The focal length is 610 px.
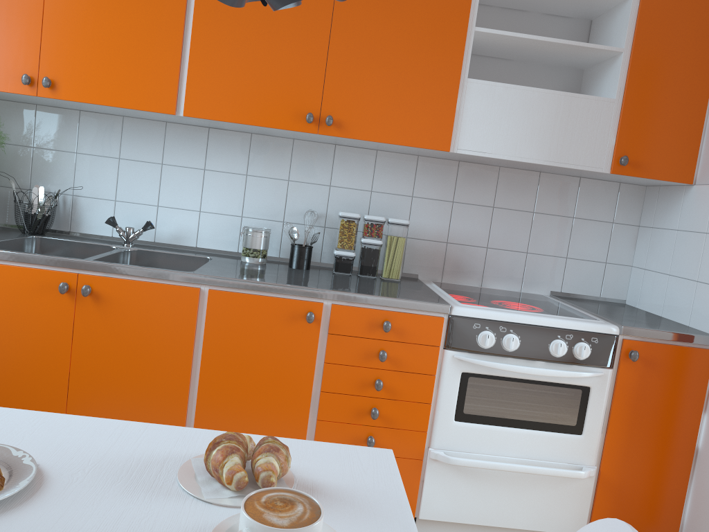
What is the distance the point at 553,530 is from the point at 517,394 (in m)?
0.53

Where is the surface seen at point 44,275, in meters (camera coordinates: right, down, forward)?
(-0.99, 0.05, 2.07)

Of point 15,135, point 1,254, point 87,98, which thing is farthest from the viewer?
point 15,135

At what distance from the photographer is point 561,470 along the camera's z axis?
85.4 inches

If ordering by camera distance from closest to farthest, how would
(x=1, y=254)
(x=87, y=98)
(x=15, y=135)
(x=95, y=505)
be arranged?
1. (x=95, y=505)
2. (x=1, y=254)
3. (x=87, y=98)
4. (x=15, y=135)

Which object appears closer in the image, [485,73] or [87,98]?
[87,98]

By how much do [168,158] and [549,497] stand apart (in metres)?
2.05

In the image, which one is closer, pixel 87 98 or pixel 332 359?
pixel 332 359

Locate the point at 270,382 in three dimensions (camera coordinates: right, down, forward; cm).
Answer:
(-23, 43, 214)

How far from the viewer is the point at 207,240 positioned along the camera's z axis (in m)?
2.75

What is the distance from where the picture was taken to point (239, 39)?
7.59ft

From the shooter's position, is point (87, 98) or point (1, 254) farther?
point (87, 98)

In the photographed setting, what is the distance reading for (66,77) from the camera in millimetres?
2306

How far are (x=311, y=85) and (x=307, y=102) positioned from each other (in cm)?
7

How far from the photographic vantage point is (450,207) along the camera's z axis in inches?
109

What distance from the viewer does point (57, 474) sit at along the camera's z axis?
0.83 metres

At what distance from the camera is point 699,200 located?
2.40 metres

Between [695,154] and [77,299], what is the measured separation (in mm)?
2393

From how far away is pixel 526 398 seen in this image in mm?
2191

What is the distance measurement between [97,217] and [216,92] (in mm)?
846

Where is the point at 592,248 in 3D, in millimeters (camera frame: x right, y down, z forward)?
(1179, -50, 2822)

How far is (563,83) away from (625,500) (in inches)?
68.5

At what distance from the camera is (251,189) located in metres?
2.73
